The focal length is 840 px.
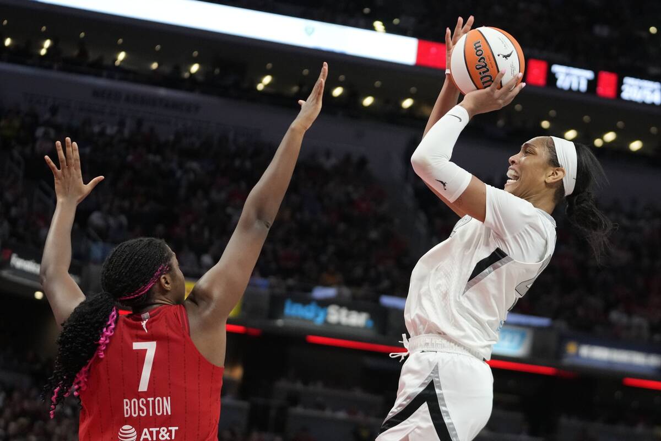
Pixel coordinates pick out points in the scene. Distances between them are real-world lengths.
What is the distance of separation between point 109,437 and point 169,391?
0.26 metres

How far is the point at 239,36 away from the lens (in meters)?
20.2

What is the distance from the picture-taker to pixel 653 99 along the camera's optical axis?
2166 cm

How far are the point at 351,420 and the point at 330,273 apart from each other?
348cm

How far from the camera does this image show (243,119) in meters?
22.9

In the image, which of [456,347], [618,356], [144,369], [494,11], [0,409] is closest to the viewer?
[144,369]

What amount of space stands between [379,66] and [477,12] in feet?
12.2

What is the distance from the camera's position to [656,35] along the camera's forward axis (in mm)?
23734

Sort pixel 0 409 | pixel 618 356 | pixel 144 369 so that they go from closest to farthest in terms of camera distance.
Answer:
pixel 144 369
pixel 0 409
pixel 618 356

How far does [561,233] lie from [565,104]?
3.81 meters

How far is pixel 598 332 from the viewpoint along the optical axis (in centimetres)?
1852

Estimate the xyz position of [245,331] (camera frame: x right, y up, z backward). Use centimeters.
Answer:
(-187, -244, -1866)

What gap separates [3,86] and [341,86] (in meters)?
9.18

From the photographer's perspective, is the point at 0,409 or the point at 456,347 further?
the point at 0,409

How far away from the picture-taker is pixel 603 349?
18.5m

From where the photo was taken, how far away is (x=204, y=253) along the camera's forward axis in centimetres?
1795

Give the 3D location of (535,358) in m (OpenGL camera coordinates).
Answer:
(4.42, -2.97, -18.23)

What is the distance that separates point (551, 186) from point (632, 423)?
1915 cm

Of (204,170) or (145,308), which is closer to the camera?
(145,308)

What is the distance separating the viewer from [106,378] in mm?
2805

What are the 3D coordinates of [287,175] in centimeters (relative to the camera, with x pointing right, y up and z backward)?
(-15, 16, -293)

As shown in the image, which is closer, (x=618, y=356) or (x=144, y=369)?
(x=144, y=369)

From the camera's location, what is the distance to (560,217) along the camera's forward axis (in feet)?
67.8
